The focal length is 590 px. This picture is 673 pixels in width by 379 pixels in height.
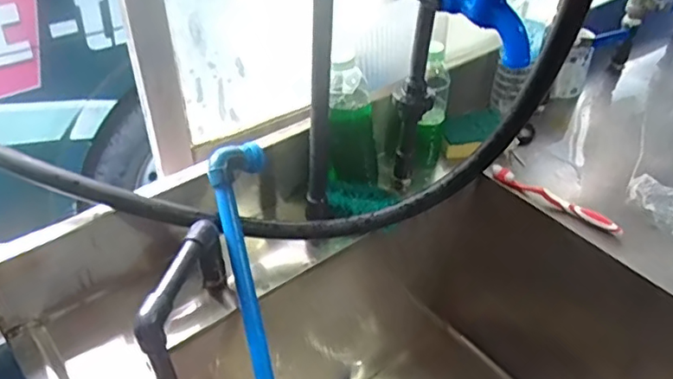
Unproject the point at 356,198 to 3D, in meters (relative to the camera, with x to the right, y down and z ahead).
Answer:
(0.026, 0.011, 0.744)

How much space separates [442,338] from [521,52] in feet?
2.269

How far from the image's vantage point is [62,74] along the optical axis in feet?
4.031

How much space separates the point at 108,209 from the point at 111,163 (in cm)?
89.9

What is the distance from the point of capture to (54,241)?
0.598m

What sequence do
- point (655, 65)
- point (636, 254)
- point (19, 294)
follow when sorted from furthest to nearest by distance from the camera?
point (655, 65) > point (636, 254) > point (19, 294)

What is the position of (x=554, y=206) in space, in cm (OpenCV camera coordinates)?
(28.8, 2.2, 77.9)

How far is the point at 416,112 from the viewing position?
2.408 ft

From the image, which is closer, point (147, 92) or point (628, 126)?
point (147, 92)

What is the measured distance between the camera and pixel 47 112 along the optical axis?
4.045 feet

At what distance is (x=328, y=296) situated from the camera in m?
1.112

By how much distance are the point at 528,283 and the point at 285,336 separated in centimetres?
46.8

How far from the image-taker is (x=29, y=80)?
1.185 metres

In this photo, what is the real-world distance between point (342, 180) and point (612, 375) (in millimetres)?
479

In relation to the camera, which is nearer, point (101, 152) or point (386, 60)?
point (386, 60)

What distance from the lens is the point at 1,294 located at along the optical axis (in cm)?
58.3

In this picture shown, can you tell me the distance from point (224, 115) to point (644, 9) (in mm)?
732

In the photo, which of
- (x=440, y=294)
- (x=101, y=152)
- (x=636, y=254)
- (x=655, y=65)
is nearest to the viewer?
(x=636, y=254)

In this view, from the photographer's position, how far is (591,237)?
74.4 centimetres

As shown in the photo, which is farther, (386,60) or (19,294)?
(386,60)

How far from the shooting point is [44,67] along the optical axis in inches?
47.18

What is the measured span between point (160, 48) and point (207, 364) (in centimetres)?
37.2

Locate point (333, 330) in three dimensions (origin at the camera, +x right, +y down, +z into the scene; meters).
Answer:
(-0.006, 0.266, 1.115)
